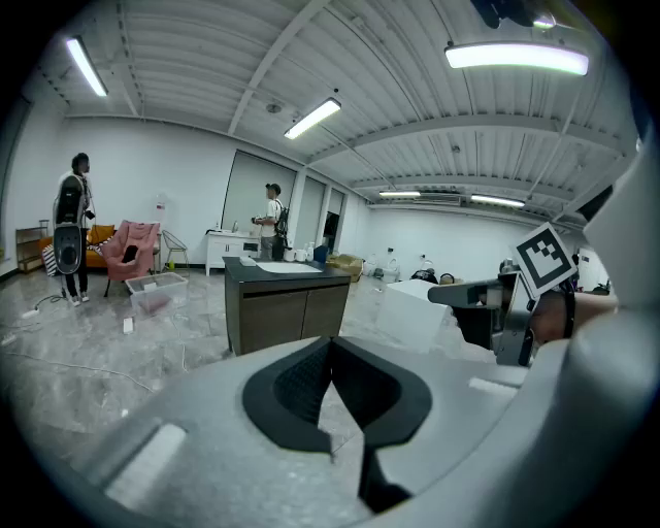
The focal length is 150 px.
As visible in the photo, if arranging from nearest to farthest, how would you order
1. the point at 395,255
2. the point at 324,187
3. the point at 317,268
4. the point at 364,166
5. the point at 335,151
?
the point at 317,268
the point at 335,151
the point at 364,166
the point at 324,187
the point at 395,255

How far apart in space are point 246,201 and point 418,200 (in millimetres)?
4556

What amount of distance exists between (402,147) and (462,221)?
2885mm

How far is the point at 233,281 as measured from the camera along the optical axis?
2.201 ft

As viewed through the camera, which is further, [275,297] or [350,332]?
[350,332]

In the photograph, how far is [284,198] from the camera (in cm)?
368.1

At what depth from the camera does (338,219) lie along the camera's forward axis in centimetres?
511.9

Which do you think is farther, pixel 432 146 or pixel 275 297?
pixel 432 146

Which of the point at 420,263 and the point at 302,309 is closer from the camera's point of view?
the point at 302,309

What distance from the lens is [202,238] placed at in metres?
2.524

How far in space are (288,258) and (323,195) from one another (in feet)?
12.569

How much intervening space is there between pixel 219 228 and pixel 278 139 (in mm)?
2242

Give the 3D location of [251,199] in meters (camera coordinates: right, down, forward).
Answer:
(-1.750, -1.394, 3.111)

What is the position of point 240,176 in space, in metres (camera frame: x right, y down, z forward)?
(-1.909, -1.832, 2.828)

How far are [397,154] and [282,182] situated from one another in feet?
8.853

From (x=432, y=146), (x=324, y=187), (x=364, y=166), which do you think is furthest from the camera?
(x=324, y=187)

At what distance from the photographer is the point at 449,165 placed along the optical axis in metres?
2.340

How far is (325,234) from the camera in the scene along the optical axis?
490.4 centimetres

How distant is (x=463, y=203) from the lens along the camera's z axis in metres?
3.504

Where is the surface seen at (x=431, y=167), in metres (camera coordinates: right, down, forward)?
(2.172, -2.025, 2.675)

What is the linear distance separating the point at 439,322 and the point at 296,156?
162.84 inches

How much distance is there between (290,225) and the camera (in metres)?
3.829

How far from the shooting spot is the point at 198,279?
2081 millimetres
